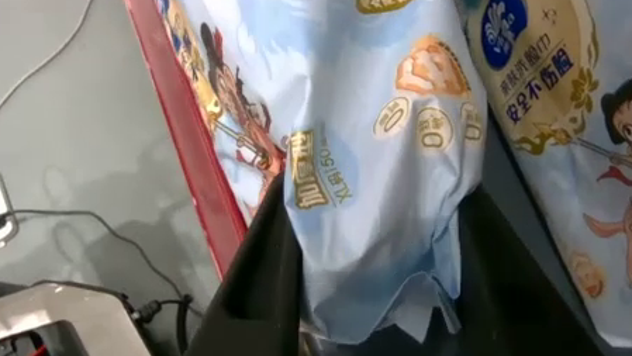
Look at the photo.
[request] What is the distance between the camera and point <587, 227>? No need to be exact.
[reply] ~169 mm
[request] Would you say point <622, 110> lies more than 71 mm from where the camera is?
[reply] Yep
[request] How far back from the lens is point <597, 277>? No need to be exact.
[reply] ~172 mm
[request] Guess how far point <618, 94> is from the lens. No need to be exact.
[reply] ~140 mm
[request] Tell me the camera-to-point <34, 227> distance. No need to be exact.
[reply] ~1150 mm
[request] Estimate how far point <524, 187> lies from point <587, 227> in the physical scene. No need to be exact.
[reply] ~44 mm
